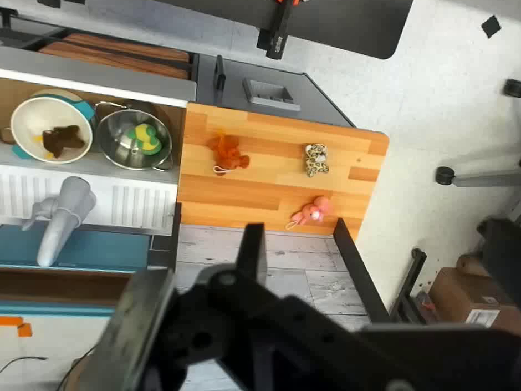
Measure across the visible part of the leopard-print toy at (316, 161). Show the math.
Physical span ≈ 5.3 cm
Edges: (315, 143), (317, 172)
Apparent span = √((317 − 315)² + (172 − 143)²) = 29 px
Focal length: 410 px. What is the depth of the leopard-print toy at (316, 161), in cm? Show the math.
Depth = focal length × physical span ÷ apparent span = 410 × 5.3 ÷ 29 = 74.9 cm
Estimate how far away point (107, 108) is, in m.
0.736
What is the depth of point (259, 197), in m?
0.791
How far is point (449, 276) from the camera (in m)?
1.616
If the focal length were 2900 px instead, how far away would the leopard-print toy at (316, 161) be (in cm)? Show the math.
Depth = focal length × physical span ÷ apparent span = 2900 × 5.3 ÷ 29 = 530.0 cm
